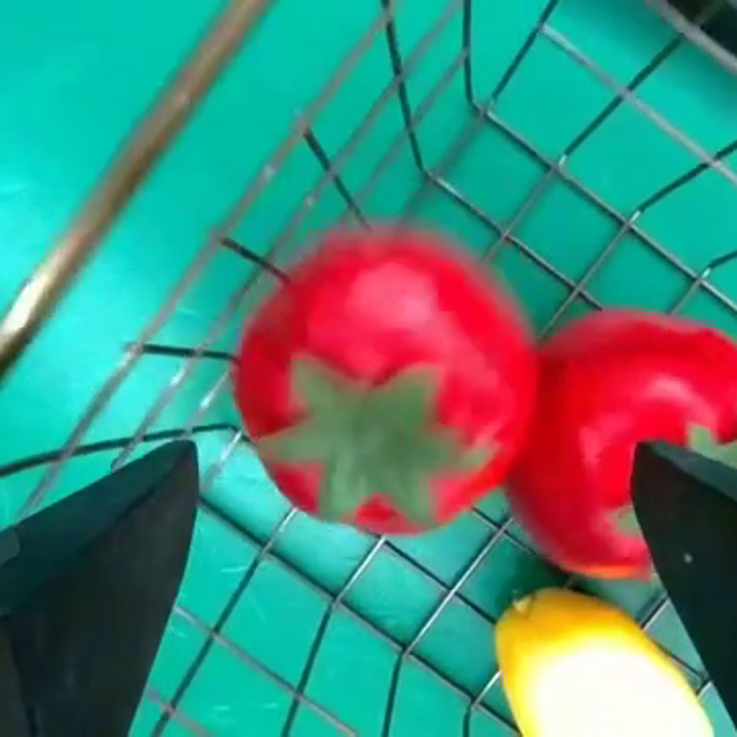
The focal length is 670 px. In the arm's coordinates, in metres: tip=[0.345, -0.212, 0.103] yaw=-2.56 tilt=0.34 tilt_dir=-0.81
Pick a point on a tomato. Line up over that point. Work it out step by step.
Tomato: pixel (383, 385)
Spot straight below the gripper: (432, 458)
Gap right in the image ≈ -0.009 m
Gap up in the image ≈ 0.014 m
Image right, in the arm's axes = (cos(yaw), sin(yaw)) = (cos(-2.56), sin(-2.56)) = (-0.836, -0.549)
Image up, in the arm's axes = (-sin(yaw), cos(yaw)) = (0.549, -0.836)
Move = gap right · image right + gap up · image up = -0.009 · (-0.836, -0.549) + 0.014 · (0.549, -0.836) = (0.015, -0.007) m
Target = tip + move = (0.345, -0.212) + (0.015, -0.007) = (0.360, -0.219) m
Length of the move = √(0.015² + (-0.007)²) = 0.017 m
Lined up to begin with (within 0.02 m)? 0.017 < 0.02, so yes
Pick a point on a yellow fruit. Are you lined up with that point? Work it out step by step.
Yellow fruit: pixel (592, 682)
Spot straight below the gripper: (432, 458)
Gap right in the image ≈ 0.044 m
Gap up in the image ≈ -0.066 m
Image right, in the arm's axes = (cos(yaw), sin(yaw)) = (cos(-2.56), sin(-2.56)) = (-0.836, -0.549)
Image up, in the arm's axes = (-sin(yaw), cos(yaw)) = (0.549, -0.836)
Move = gap right · image right + gap up · image up = 0.044 · (-0.836, -0.549) + (-0.066) · (0.549, -0.836) = (-0.073, 0.031) m
Target = tip + move = (0.345, -0.212) + (-0.073, 0.031) = (0.272, -0.181) m
Length of the move = √((-0.073)² + 0.031²) = 0.079 m
Lined up (within 0.02 m)? 0.079 ≥ 0.02, so no
